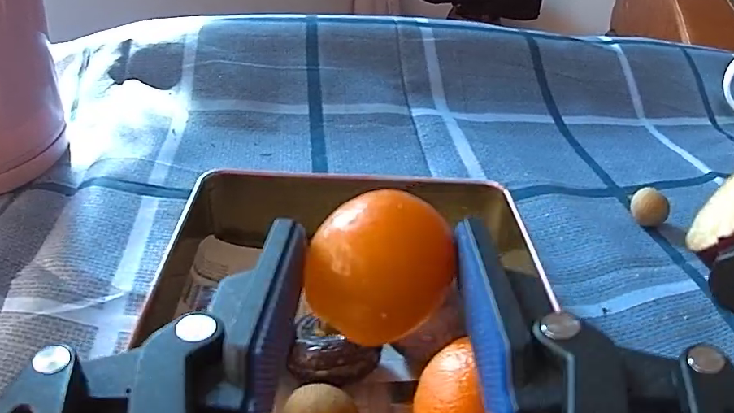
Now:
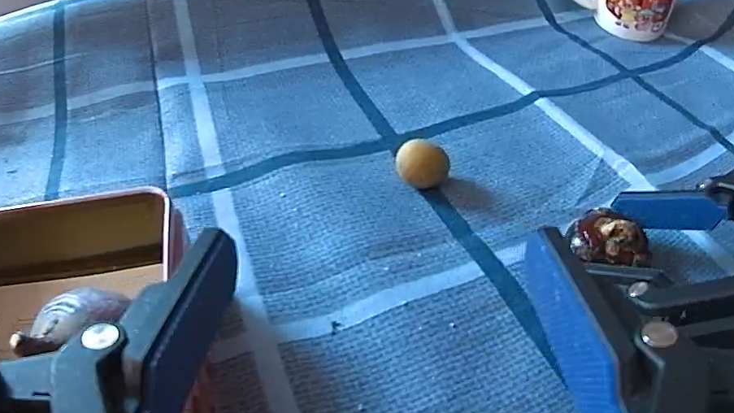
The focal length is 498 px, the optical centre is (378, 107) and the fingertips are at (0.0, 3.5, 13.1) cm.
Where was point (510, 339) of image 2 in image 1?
[721, 331]
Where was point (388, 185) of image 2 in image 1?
[622, 221]
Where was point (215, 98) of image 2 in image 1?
[469, 133]
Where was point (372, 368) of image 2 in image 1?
[637, 342]
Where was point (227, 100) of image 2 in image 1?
[479, 136]
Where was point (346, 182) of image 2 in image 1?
[592, 214]
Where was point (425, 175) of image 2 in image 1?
[654, 216]
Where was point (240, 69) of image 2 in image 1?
[482, 114]
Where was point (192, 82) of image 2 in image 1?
[444, 115]
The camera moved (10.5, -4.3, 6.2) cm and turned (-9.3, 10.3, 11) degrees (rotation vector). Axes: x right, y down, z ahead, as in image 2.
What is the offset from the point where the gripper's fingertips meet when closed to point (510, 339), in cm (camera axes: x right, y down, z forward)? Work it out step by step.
Same point in image 1: (721, 331)
Lens distortion: too large to triangulate
Estimated depth ~ 18.0 cm
Right of the camera ~ 5.3 cm
Down from the camera ~ 9.4 cm
From the fingertips = (right, down, depth) - fingertips = (5.3, 9.4, 18.0) - (0.0, 3.5, 13.1) = (5.3, 5.9, 4.9) cm
Between the fingers? no
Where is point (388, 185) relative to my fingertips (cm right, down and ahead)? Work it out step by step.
Same point in image 1: (622, 221)
Lens distortion: too large to triangulate
Estimated depth ~ 26.1 cm
Right of the camera = (x - centre x) * depth / focal length = (388 - 378) * 26.1 / 498 = 0.5 cm
Down from the camera = (y - centre y) * depth / focal length = (185 - 107) * 26.1 / 498 = 4.1 cm
From the fingertips = (right, down, depth) - fingertips = (0.5, 4.1, 26.1) - (0.0, 3.5, 13.1) = (0.5, 0.6, 13.0) cm
Between the fingers? no
